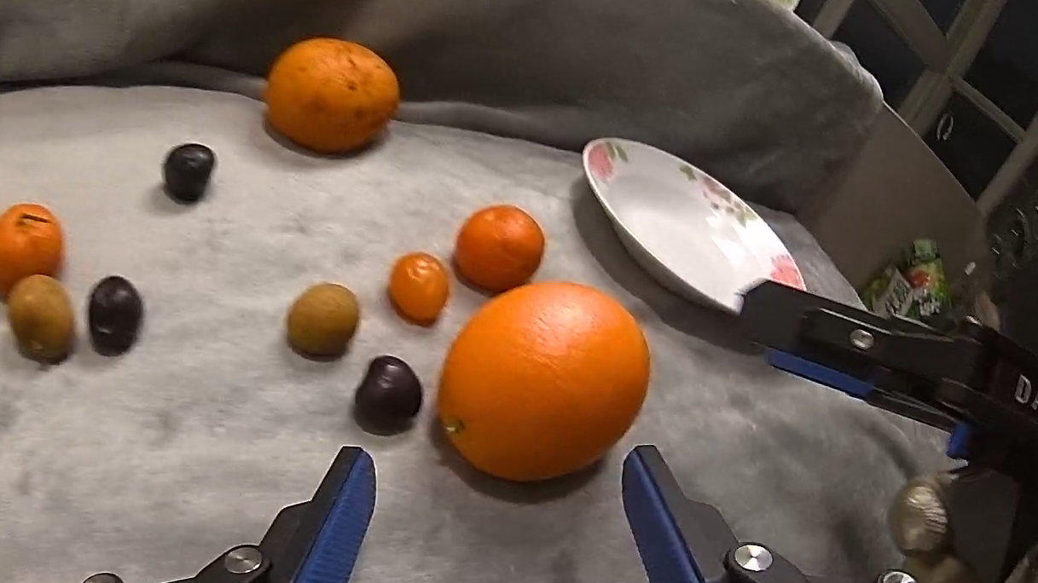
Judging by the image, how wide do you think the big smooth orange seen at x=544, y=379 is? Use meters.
Approx. 0.073 m
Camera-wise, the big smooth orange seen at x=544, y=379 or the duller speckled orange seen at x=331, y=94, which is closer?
The big smooth orange
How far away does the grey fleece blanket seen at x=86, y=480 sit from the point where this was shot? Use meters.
Approx. 0.114 m
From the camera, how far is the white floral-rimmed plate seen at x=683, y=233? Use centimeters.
Approx. 35.5 cm
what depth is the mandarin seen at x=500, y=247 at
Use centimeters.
Approx. 22.6 cm
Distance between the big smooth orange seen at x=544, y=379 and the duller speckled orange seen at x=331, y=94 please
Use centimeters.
Approx. 18.7 cm
